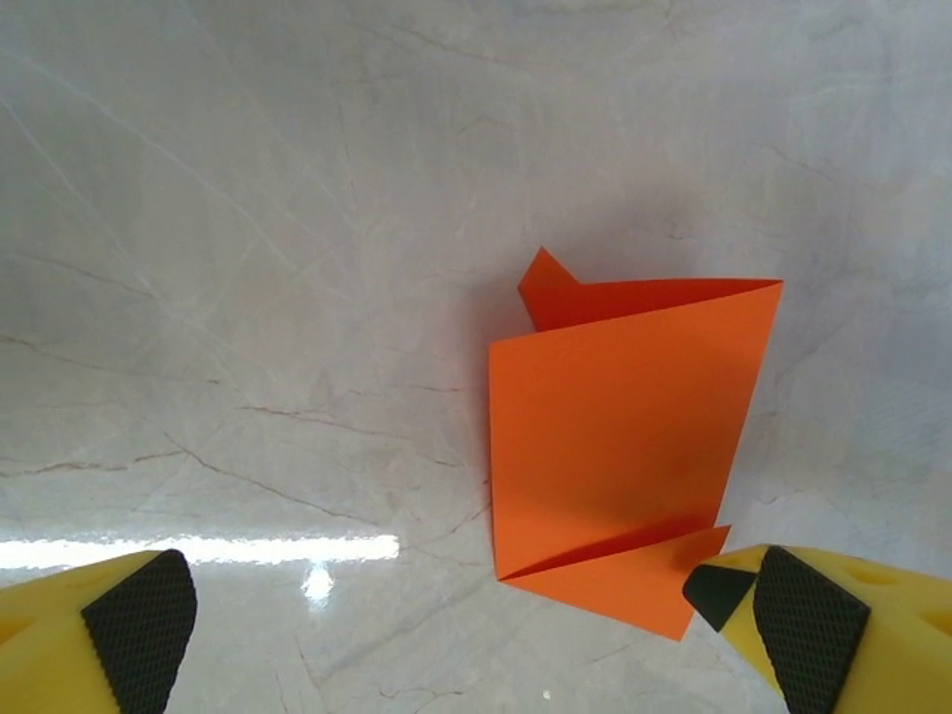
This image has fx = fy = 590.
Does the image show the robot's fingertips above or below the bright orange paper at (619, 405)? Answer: Below
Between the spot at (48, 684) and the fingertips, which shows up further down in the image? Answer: The spot at (48, 684)
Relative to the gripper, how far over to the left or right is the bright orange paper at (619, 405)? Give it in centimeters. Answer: Right 4.6 centimeters
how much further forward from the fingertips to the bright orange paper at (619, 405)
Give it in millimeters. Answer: About 88 millimeters
